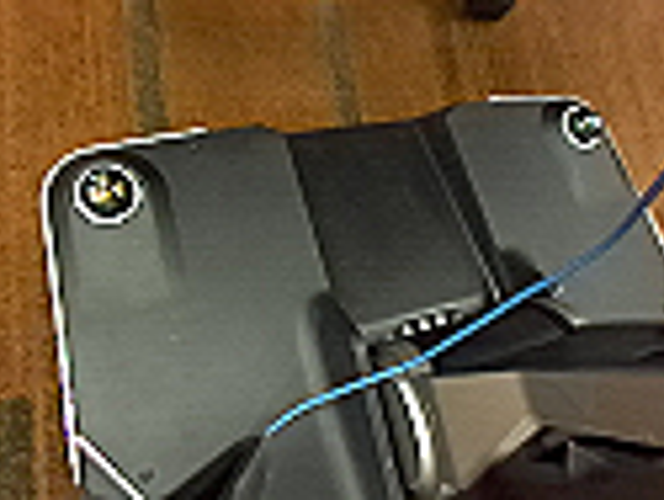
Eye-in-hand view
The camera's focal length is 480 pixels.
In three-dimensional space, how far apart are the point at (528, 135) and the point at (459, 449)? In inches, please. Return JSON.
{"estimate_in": 15.6}
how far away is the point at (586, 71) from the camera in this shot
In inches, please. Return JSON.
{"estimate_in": 39.8}
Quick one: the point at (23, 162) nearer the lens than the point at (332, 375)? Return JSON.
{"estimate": false}
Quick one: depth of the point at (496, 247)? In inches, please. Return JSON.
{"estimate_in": 20.2}
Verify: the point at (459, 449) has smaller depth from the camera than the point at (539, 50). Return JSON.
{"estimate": true}
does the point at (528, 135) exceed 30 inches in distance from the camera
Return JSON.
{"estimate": false}
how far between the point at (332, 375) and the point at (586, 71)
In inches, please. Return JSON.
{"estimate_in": 36.8}
